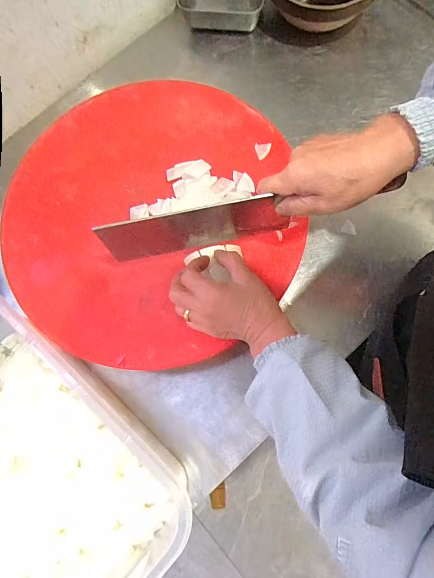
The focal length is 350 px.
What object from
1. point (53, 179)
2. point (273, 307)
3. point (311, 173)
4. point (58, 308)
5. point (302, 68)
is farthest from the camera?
point (302, 68)

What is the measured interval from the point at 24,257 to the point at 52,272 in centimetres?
4.2

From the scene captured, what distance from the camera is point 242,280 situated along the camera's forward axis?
37.8 cm

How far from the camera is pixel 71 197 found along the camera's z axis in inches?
19.00

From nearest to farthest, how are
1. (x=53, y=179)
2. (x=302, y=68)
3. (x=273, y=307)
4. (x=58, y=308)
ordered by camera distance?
(x=273, y=307) → (x=58, y=308) → (x=53, y=179) → (x=302, y=68)

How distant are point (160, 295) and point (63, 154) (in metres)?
0.258

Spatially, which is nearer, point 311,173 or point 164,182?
point 311,173

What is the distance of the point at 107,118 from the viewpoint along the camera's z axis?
508 millimetres

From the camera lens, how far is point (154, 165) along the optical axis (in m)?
0.485

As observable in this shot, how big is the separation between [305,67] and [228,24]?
14.9 cm

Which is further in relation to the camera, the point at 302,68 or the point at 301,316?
the point at 302,68

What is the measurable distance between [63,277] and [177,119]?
271mm

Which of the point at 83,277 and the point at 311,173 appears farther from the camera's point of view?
the point at 83,277

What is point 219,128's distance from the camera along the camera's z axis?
490 millimetres

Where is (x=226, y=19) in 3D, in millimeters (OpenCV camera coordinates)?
(16, -440, 563)

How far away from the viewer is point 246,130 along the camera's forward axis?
1.585ft

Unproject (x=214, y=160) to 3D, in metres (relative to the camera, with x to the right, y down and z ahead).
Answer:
(-0.004, -0.179, 0.482)

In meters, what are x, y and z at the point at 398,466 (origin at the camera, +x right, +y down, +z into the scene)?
(0.129, 0.126, 0.243)

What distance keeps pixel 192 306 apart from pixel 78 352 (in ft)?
0.524

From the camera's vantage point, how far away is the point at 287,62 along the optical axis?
1.836 feet

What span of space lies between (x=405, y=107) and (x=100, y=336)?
39.3cm

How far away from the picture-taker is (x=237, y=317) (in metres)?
0.363

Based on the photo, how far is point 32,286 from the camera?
449 mm
